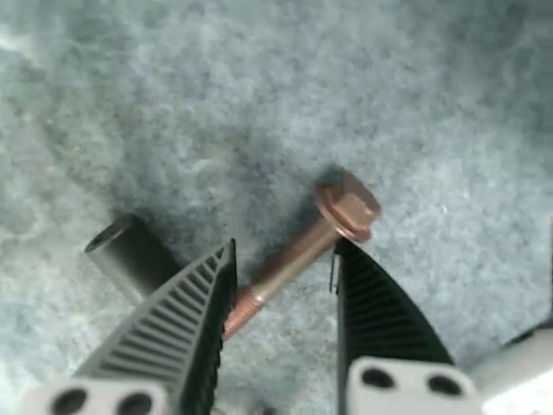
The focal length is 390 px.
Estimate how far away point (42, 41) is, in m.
0.115
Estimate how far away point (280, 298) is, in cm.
14.1
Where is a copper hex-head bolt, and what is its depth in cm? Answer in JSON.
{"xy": [346, 205], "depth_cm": 11.2}
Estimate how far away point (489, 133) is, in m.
0.113
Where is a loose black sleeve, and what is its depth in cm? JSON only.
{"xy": [130, 251], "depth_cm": 12.5}
